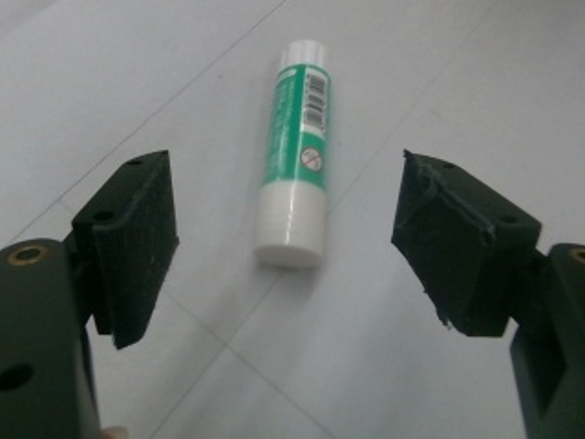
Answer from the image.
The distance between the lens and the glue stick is 149 millimetres.
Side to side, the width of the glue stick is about 22 millimetres.
